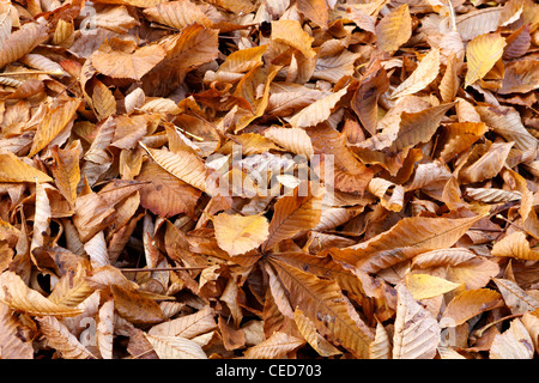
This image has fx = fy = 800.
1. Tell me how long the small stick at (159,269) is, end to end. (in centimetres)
~8.8 cm
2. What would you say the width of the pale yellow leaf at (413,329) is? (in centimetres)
~4.4 cm
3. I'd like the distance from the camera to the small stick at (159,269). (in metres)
~0.822 m
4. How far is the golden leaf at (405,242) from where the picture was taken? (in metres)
~0.835 m
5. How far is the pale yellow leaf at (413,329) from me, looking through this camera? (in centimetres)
~76.7 cm
